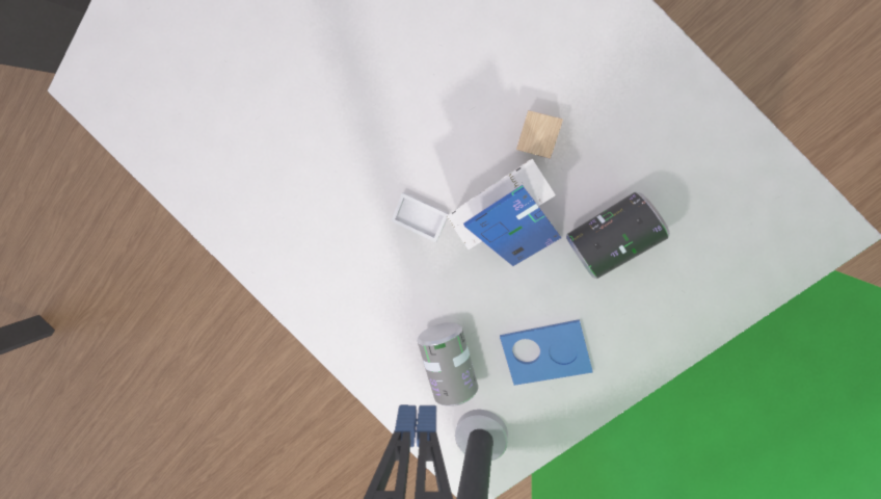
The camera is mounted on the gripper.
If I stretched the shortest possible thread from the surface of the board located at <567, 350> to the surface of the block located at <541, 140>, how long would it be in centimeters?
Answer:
Approximately 24.8 cm
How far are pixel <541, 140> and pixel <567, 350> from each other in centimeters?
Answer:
Approximately 32.2 cm
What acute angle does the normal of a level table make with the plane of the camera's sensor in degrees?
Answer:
Approximately 72 degrees
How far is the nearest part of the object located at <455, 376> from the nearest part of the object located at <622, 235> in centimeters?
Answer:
Approximately 20.5 cm
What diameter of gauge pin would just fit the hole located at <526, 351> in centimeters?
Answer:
Approximately 4.3 cm
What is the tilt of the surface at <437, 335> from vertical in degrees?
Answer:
Approximately 1 degree
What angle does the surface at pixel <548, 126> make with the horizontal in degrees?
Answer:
Approximately 0 degrees
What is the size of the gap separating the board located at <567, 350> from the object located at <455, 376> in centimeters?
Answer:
Approximately 5.3 cm
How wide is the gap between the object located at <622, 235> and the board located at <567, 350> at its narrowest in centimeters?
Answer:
Approximately 8.3 cm
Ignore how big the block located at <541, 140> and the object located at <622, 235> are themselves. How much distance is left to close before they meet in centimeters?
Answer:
Approximately 9.9 cm
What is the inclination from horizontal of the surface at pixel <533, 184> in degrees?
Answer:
Approximately 0 degrees
